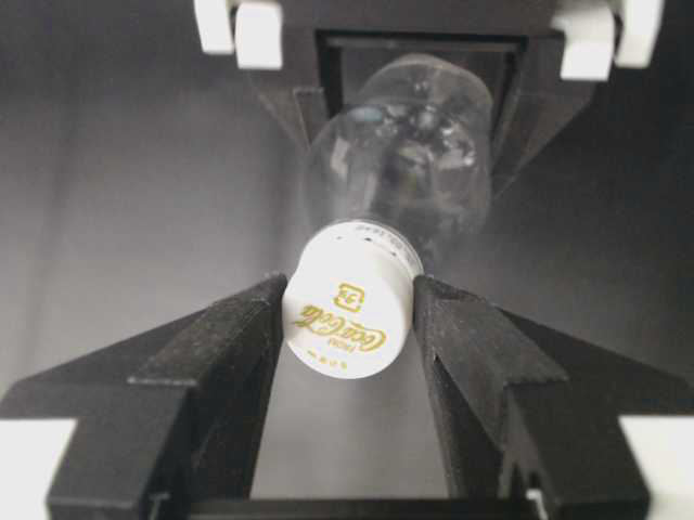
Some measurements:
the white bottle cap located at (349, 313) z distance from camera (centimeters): 15
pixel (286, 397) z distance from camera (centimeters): 42
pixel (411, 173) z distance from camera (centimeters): 21
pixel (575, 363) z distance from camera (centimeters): 9
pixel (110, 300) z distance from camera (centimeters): 42
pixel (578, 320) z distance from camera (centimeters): 36
